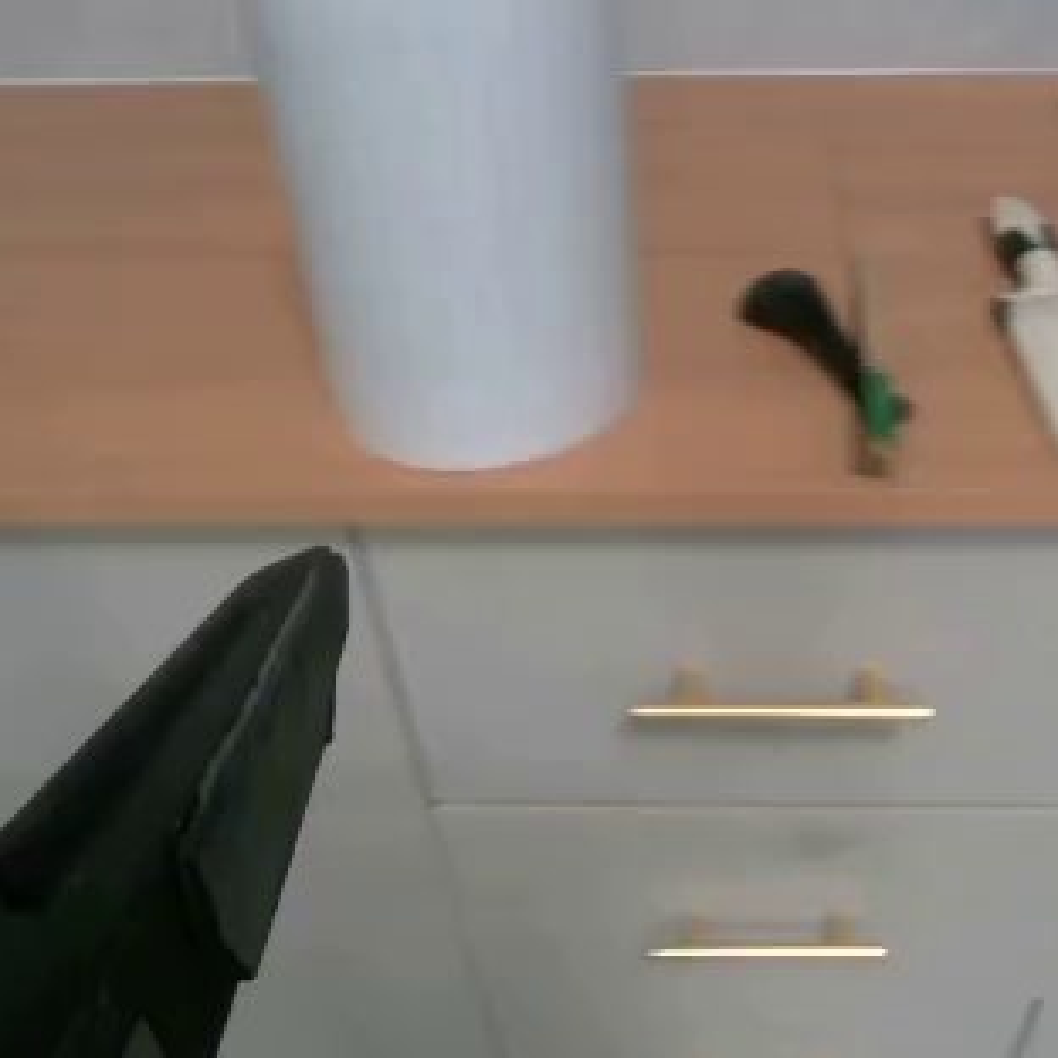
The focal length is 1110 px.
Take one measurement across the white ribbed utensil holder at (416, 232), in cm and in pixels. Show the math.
True size ≈ 12.9 cm
Edges: (298, 240), (633, 218)
Size in pixels = sqrt((633 - 298)^2 + (240 - 218)^2) = 336 px
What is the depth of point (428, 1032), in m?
0.824
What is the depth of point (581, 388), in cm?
45.5
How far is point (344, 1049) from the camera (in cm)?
86.3
